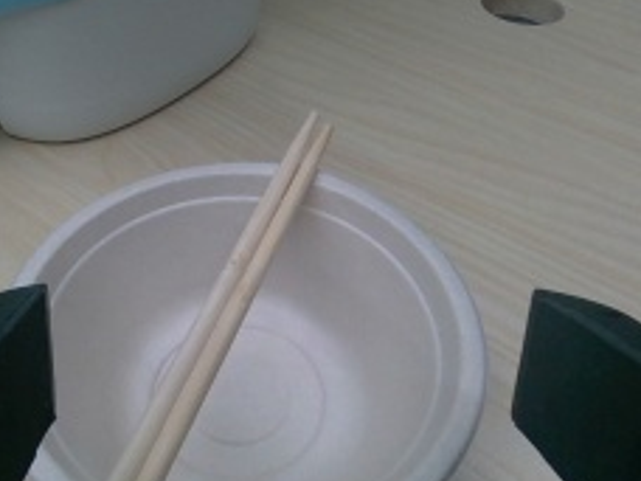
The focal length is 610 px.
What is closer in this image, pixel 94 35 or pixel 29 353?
pixel 29 353

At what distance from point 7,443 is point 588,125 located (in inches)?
12.42

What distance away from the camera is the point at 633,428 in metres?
0.082

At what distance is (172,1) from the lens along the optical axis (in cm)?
27.0

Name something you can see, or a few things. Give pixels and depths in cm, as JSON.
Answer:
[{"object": "chopsticks", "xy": [220, 330], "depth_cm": 15.6}, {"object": "white bowl", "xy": [417, 400], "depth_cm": 17.2}]

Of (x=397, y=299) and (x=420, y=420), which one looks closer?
(x=420, y=420)

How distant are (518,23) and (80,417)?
13.65 inches

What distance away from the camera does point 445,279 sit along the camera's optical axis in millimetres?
183

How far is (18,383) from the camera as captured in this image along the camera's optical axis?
77mm

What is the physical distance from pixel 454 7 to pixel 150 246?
0.287 meters

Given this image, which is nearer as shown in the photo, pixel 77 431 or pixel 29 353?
pixel 29 353

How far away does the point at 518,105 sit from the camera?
1.094ft

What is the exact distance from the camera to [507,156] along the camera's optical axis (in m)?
0.302

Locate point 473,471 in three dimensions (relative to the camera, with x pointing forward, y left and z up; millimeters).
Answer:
(190, -45, -70)

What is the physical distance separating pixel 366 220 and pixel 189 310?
6.9 centimetres

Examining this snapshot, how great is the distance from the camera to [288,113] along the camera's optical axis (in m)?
0.312

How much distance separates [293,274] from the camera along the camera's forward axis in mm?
215

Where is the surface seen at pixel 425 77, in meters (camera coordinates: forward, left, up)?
(0.345, -0.055, 0.087)
